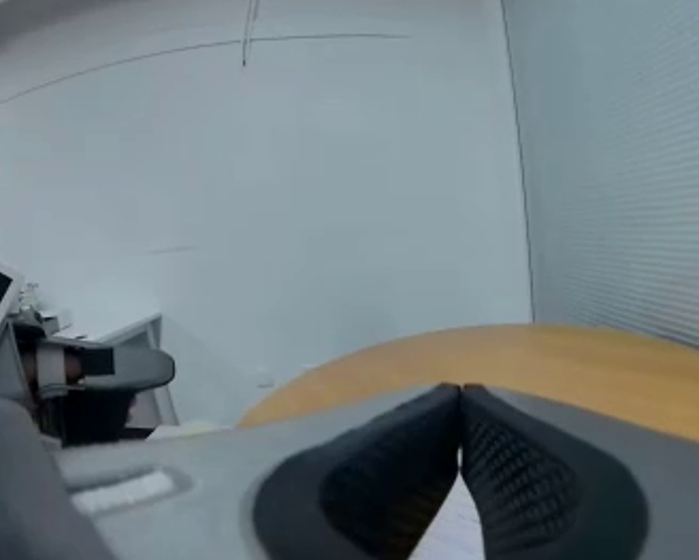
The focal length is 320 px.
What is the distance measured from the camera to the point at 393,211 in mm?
1591

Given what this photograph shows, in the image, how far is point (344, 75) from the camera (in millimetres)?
1544

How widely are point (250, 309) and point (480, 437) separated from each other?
171.8cm

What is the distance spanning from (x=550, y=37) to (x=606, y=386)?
1.277 m

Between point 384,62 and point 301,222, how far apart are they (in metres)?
0.967

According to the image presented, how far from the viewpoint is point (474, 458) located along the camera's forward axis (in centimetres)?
10.1

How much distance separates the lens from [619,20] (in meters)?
0.514

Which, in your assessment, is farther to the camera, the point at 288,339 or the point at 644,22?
the point at 288,339

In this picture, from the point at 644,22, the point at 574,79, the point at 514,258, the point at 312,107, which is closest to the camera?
the point at 644,22

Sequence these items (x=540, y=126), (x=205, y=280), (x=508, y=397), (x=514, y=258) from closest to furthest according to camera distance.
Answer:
1. (x=508, y=397)
2. (x=540, y=126)
3. (x=514, y=258)
4. (x=205, y=280)

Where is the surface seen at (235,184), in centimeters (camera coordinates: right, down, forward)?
(-59.4, -46.4, 164.7)

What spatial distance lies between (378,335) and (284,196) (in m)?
0.838

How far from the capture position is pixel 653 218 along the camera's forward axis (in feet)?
1.902

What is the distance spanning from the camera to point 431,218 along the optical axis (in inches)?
61.87

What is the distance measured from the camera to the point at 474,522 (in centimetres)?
31.6

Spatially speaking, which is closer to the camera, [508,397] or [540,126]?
[508,397]

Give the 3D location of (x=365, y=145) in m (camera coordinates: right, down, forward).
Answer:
(0.055, -0.676, 1.571)

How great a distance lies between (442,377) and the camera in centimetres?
68.9

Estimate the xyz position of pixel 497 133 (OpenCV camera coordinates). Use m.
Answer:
(0.740, -0.770, 1.434)

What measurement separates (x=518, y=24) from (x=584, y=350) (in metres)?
1.472

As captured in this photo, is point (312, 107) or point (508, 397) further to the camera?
point (312, 107)

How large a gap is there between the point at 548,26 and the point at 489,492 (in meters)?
1.493

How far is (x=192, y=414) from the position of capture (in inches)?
72.05
